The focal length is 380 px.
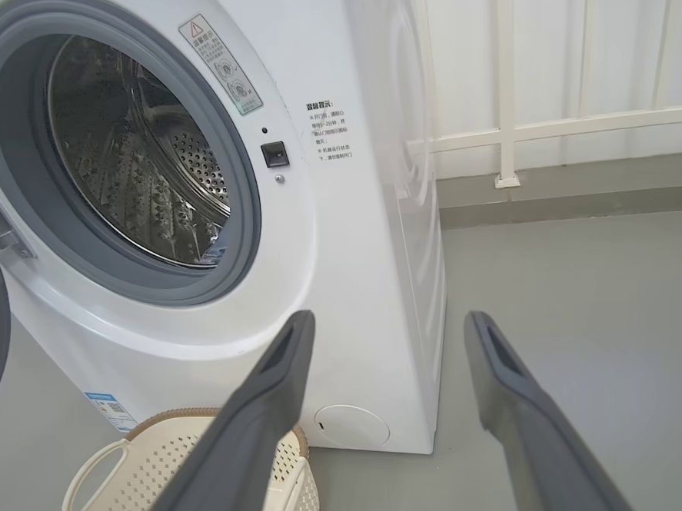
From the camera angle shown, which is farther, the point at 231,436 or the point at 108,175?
the point at 108,175

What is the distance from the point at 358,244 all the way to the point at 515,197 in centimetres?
83.6

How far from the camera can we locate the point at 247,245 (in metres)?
0.406

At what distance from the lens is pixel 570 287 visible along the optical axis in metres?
0.759

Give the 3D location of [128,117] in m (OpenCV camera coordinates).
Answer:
(-0.366, -0.237, 0.681)

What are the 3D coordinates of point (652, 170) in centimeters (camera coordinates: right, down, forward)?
(86.9, -24.0, 97.1)

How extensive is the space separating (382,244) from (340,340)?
0.447 feet

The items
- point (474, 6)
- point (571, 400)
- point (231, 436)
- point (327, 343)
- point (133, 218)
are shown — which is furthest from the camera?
point (474, 6)

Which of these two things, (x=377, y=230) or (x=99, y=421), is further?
(x=99, y=421)

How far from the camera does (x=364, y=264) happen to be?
1.180ft

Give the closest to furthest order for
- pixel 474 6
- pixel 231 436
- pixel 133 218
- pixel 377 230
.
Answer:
pixel 231 436
pixel 377 230
pixel 133 218
pixel 474 6

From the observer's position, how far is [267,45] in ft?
0.926

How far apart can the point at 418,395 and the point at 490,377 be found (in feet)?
1.285

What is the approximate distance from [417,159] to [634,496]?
489 mm

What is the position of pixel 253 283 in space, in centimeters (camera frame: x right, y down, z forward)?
(-9.9, 3.2, 43.8)

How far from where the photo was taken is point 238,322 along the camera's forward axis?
47.7cm

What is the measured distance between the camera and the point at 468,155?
43.51 inches

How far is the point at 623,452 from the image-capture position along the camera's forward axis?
452 millimetres

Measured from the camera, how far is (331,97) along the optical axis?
0.946 ft

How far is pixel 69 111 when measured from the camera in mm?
525

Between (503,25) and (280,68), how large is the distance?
84.9cm

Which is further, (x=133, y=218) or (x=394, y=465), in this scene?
(x=133, y=218)

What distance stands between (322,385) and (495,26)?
3.119ft
